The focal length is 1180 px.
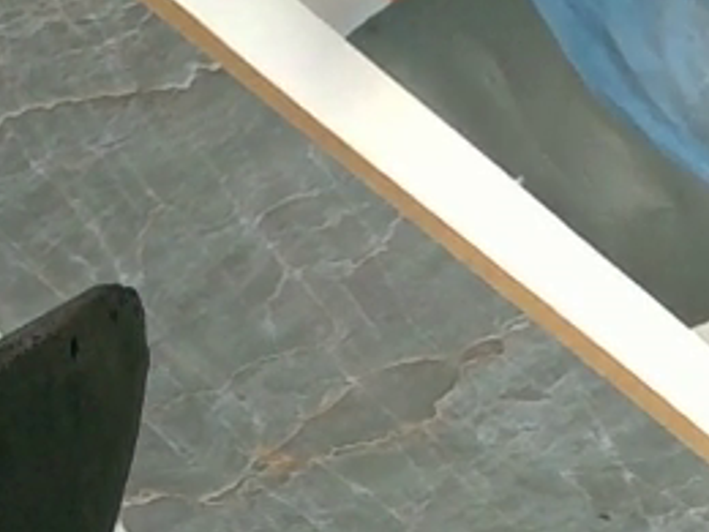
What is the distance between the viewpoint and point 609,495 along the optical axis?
0.265m

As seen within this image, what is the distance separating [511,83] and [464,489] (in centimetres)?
10.7

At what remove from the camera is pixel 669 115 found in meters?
0.205

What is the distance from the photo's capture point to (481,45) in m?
0.208

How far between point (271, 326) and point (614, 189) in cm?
8.6

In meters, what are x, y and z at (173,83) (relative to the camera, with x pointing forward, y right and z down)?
(0.236, -0.035, -0.036)

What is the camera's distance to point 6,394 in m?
0.111

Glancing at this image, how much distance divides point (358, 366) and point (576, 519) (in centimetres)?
6.2

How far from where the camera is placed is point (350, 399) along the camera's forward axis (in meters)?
0.271

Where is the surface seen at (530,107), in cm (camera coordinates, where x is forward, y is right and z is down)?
(21.3, 3.3, -2.9)

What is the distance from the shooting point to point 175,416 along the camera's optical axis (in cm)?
29.0

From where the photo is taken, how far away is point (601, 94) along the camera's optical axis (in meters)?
0.206

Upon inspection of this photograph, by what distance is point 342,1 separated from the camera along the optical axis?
21.0 cm

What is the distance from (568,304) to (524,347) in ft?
0.056

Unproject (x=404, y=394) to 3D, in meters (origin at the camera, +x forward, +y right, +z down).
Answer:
(0.265, 0.012, 0.028)

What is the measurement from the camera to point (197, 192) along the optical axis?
25.0 cm

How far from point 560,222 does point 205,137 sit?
0.073 metres

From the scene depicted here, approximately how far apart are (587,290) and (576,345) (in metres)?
0.013
